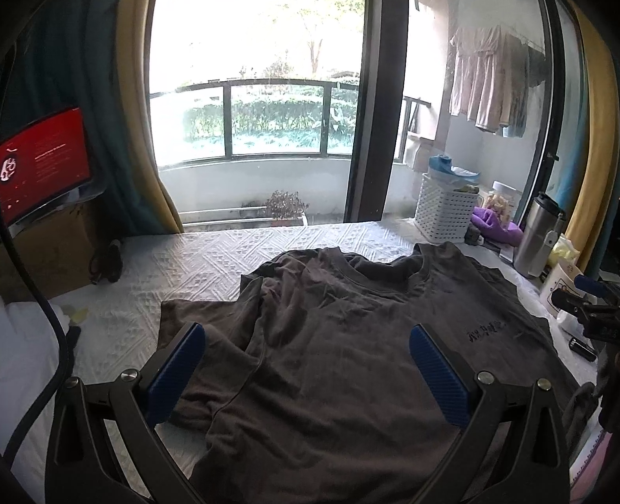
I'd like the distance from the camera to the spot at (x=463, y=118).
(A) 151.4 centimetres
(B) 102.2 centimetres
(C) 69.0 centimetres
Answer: (A)
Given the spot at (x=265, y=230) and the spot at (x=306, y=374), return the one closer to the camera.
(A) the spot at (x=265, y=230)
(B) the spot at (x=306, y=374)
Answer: (B)
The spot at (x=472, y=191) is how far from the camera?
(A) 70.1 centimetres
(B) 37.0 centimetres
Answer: (B)
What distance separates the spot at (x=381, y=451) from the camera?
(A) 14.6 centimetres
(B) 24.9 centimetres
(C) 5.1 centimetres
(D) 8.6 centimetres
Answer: (A)
